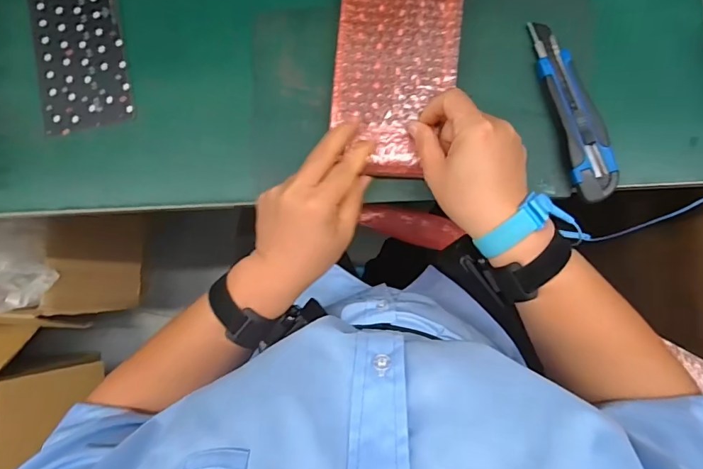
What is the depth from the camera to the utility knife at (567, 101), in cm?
40.1
